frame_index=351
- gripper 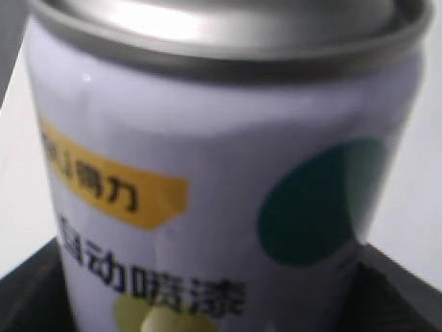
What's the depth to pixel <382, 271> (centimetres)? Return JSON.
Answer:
{"estimate_cm": 9.9}
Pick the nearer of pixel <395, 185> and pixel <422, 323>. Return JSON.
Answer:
{"estimate": "pixel <422, 323>"}
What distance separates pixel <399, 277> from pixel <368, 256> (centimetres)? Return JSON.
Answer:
{"estimate_cm": 0.9}
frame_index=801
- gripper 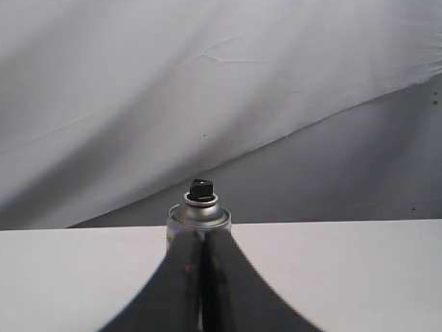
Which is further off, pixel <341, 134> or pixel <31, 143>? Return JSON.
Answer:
{"estimate": "pixel <341, 134>"}
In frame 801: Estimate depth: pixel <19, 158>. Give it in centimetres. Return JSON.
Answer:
{"estimate_cm": 88.6}
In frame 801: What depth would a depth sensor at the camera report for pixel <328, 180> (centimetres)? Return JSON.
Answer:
{"estimate_cm": 107.6}
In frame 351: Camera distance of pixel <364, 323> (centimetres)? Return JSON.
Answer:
{"estimate_cm": 10.1}
